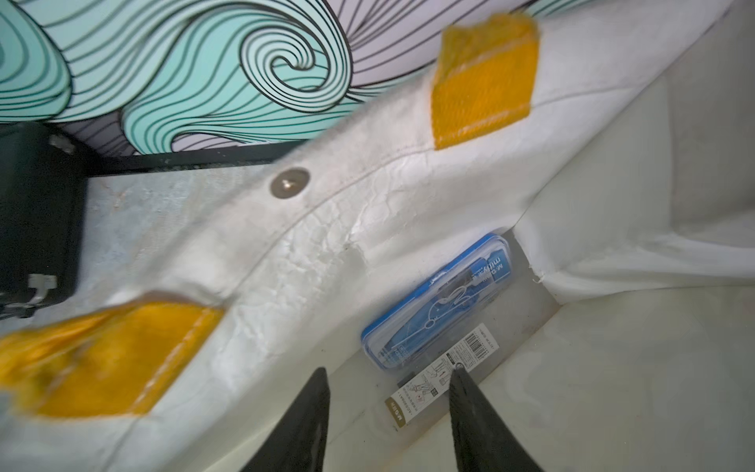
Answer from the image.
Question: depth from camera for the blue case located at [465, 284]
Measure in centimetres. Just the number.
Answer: 23.4

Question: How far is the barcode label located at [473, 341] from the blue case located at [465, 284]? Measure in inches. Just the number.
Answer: 2.1

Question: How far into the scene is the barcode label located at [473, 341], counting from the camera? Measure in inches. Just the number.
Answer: 9.6

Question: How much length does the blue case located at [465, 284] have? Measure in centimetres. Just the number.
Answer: 14.9

